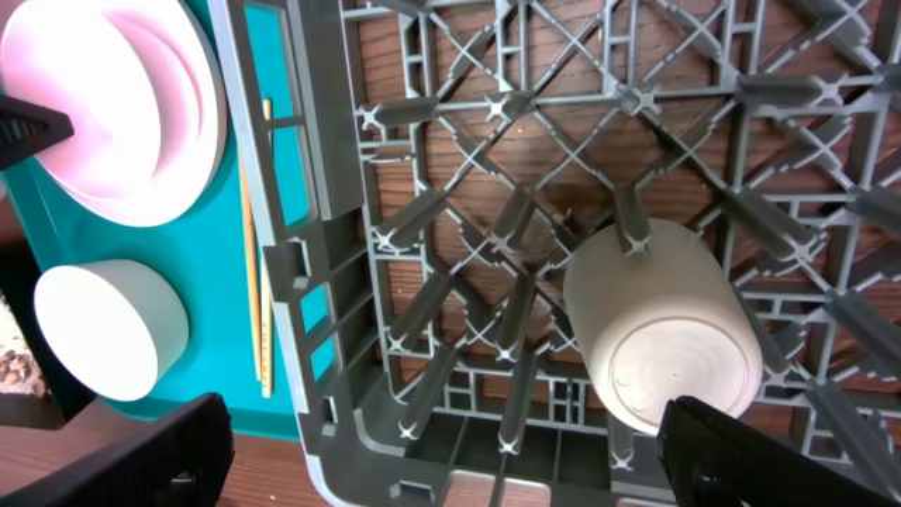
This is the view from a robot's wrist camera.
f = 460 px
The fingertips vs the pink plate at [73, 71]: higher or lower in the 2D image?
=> lower
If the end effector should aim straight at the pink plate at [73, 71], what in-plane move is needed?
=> left by 9.5 inches / up by 2.2 inches
